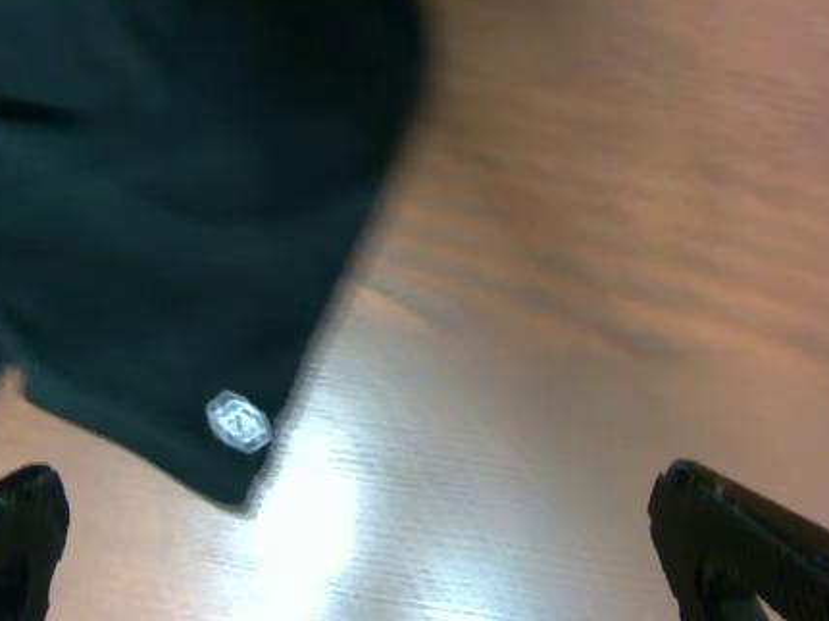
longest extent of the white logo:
1 inch
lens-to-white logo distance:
9 inches
